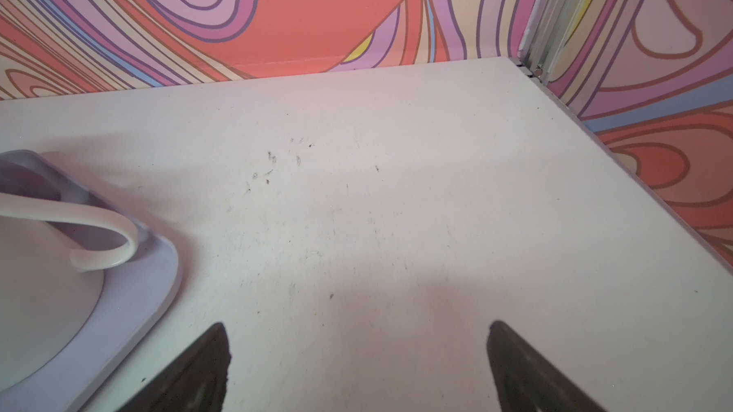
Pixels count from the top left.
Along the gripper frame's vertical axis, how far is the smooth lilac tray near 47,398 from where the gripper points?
7.0 cm down
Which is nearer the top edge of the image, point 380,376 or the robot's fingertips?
the robot's fingertips
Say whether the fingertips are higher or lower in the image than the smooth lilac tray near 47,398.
higher
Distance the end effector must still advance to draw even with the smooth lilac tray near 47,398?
1.8 cm
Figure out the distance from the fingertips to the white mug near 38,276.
17.3 cm
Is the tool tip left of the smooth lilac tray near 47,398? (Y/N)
N
